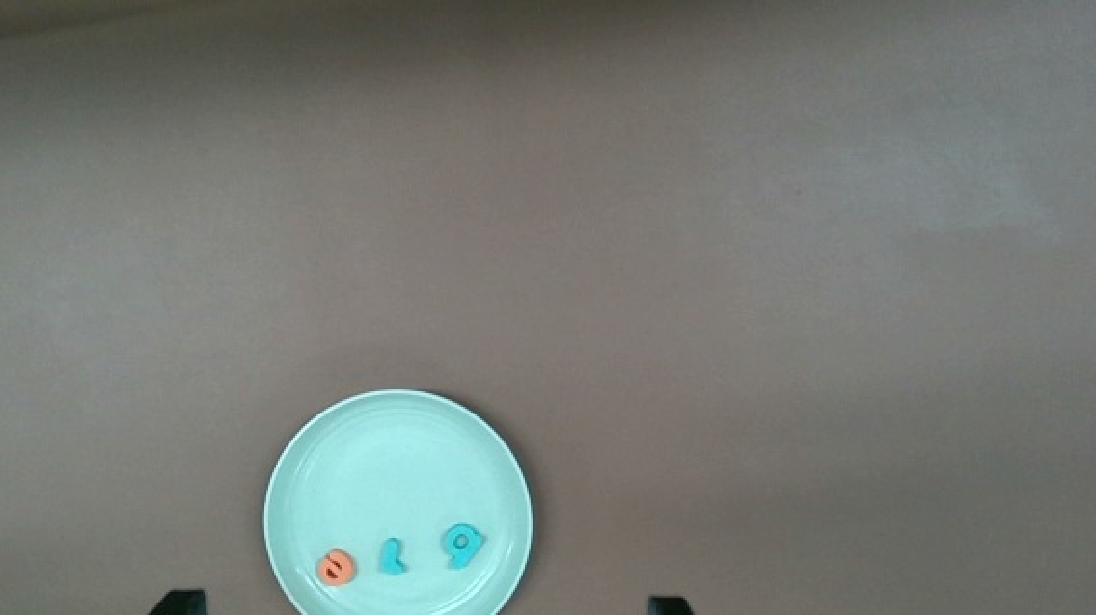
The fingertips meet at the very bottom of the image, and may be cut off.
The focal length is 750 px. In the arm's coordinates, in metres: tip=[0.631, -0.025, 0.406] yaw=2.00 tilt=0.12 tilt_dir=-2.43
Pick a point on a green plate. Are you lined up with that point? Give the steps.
Green plate: at (398, 525)
Where the gripper would land: (482, 422)
Gap right in the image ≈ -0.067 m
Gap up in the image ≈ -0.081 m
Image right, in the arm's axes = (cos(yaw), sin(yaw)) = (cos(2.00), sin(2.00)) = (-0.416, 0.909)
Image up, in the arm's axes = (-sin(yaw), cos(yaw)) = (-0.909, -0.416)
Move = gap right × image right + gap up × image up = -0.067 × (-0.416, 0.909) + (-0.081) × (-0.909, -0.416) = (0.102, -0.027) m
New position = tip + move = (0.631, -0.025) + (0.102, -0.027) = (0.733, -0.052) m
Length of the move = √(0.102² + (-0.027)²) = 0.106 m
Lined up (within 0.02 m)? 0.106 ≥ 0.02, so no
